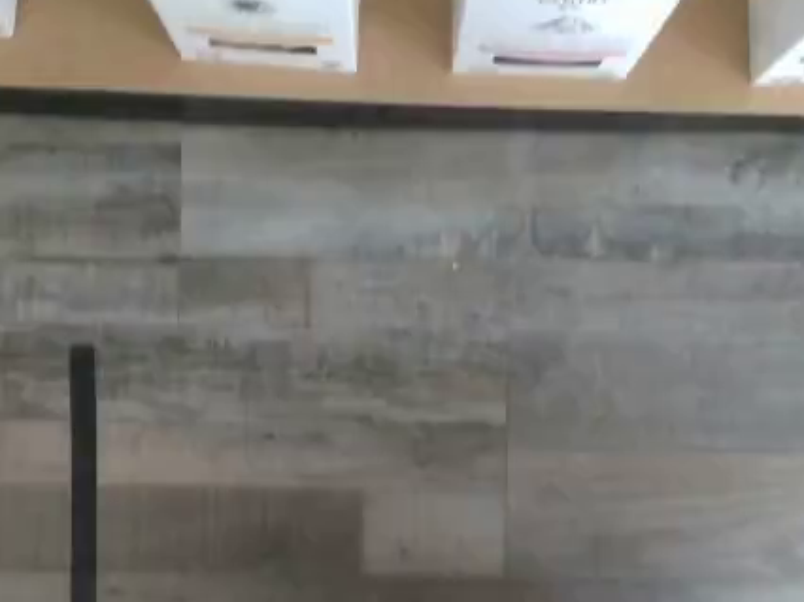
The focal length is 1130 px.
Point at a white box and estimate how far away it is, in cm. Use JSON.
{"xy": [274, 4], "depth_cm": 66.5}
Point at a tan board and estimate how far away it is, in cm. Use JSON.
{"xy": [89, 33], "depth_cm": 77.9}
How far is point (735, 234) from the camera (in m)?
0.85
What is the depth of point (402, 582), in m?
0.85
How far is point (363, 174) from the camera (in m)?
0.85
